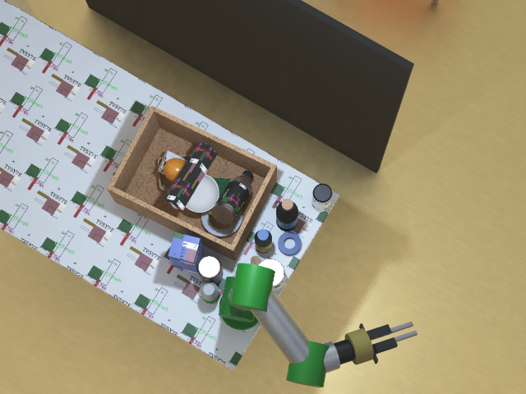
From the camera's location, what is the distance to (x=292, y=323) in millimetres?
3022

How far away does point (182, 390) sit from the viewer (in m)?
4.284

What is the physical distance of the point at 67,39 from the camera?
3.617m

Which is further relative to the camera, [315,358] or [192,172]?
[192,172]

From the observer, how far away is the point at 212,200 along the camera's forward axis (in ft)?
11.280

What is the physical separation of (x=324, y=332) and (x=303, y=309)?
10.9cm

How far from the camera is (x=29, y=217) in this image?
350.6 cm

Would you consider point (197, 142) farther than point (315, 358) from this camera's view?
Yes

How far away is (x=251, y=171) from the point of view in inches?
138.13

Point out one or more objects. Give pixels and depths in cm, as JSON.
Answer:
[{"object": "bottle", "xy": [263, 240], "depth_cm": 333.8}]

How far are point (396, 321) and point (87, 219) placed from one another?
1313mm

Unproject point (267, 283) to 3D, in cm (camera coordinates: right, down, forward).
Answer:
(1.1, 20.7, 298.1)

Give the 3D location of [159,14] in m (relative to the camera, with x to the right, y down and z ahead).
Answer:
(-0.345, -0.607, 4.144)

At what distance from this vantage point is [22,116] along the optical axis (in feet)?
11.710

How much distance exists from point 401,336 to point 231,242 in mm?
606

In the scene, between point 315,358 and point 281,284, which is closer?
point 315,358

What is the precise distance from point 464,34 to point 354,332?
1795 millimetres

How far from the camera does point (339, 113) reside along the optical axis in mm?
4021
